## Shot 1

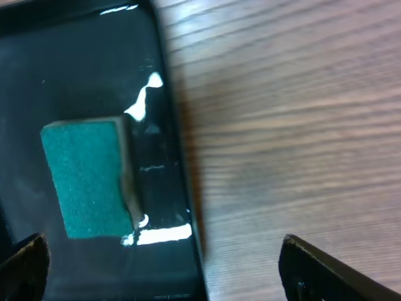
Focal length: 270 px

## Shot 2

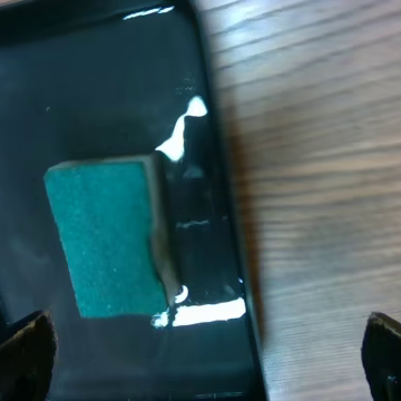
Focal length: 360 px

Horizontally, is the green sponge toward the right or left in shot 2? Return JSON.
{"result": "left"}
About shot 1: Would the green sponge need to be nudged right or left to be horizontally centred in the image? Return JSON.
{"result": "right"}
